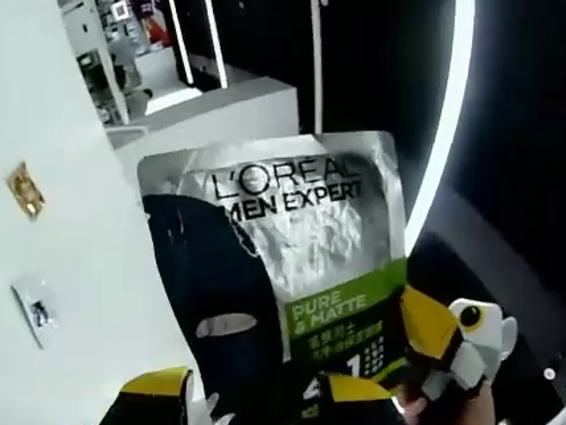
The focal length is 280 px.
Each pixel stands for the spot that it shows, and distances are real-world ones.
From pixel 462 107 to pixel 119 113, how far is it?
2660 mm

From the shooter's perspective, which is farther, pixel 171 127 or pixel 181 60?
pixel 181 60

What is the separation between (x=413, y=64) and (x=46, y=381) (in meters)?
2.636

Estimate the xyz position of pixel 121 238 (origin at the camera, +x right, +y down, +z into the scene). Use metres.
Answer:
(-0.397, 0.056, 0.606)

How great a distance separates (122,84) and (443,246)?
365.5 centimetres

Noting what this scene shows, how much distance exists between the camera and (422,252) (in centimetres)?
277.9

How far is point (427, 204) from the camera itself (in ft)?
6.404

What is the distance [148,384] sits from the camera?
0.080m

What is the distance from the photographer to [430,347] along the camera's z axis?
0.135 m

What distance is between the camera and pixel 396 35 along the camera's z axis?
190.9cm

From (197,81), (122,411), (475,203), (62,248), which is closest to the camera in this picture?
(122,411)

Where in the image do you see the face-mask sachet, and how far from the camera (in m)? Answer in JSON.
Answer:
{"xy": [291, 264], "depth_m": 0.118}

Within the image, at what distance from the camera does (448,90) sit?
4.631 ft

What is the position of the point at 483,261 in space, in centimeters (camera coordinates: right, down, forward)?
(187.9, 37.6, 208.9)

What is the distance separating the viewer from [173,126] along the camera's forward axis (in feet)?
8.652

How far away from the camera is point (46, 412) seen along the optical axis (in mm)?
109

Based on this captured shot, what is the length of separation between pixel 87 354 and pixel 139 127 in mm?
1686

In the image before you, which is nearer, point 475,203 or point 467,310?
point 467,310
